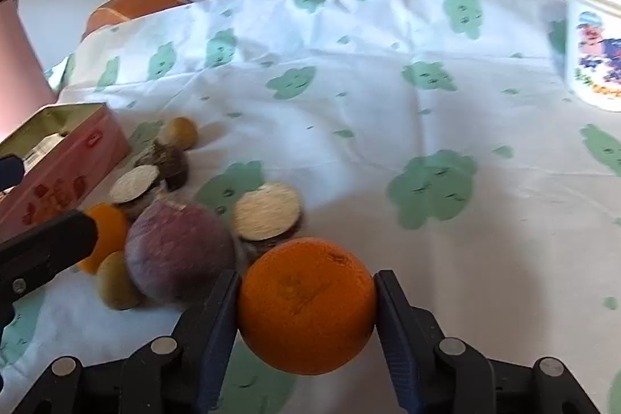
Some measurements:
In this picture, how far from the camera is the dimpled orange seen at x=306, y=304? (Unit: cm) It's 9.5cm away.
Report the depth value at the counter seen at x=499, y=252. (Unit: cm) 14.3cm from the camera.
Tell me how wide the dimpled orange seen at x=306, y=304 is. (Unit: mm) 42mm, roughly.
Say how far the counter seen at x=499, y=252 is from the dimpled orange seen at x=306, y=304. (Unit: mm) About 103mm.
